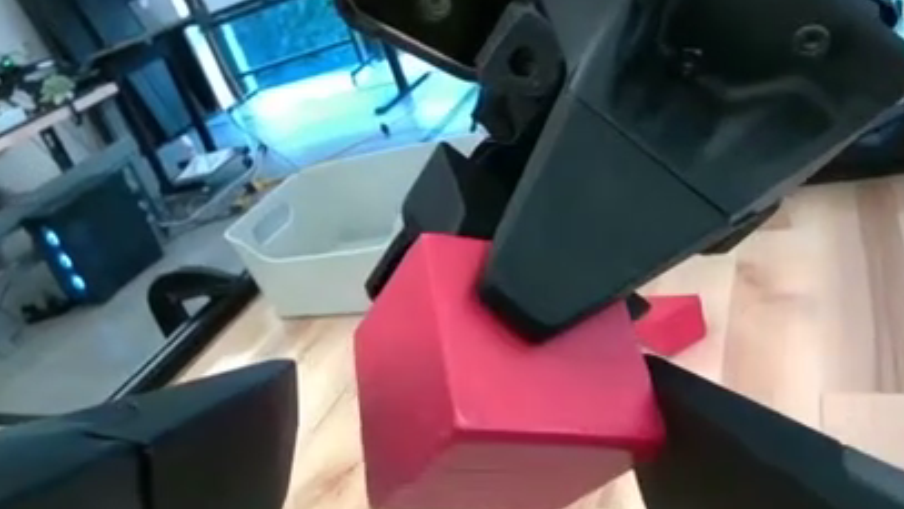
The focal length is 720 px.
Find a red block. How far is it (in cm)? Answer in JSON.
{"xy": [507, 421], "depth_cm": 8.4}
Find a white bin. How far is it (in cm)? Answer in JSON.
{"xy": [280, 236], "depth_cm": 63.2}
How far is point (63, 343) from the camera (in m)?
3.135
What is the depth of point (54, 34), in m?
4.071
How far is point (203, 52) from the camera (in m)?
4.799
